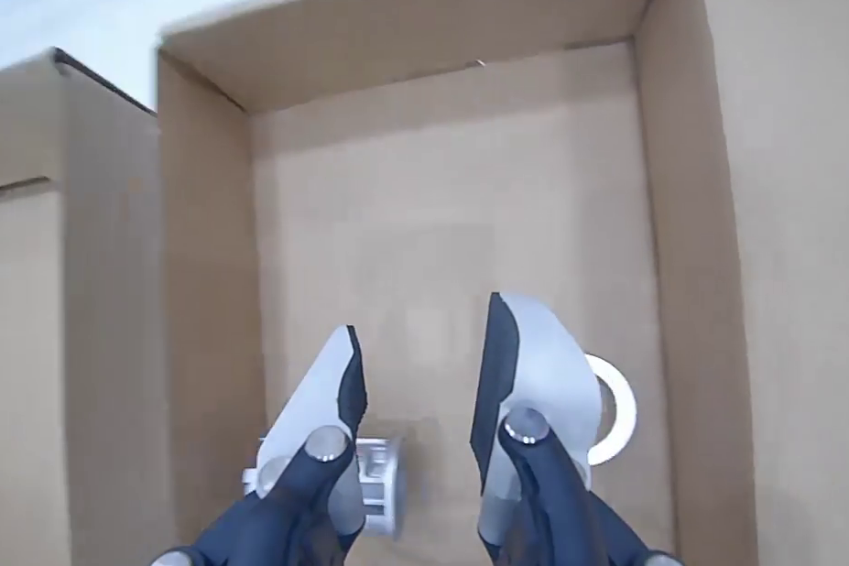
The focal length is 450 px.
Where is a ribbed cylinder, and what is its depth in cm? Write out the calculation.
Pixel: (380, 485)
Edges: (378, 439), (387, 534)
Span in pixels = sqrt((387 - 378)^2 + (534 - 439)^2) = 95 px
True span: about 3.8 cm
Depth = focal length * true span / span in pixels = 450 * 3.8 / 95 = 18.0 cm
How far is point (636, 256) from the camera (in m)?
0.19
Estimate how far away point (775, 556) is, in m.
0.12
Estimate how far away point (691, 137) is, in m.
0.15
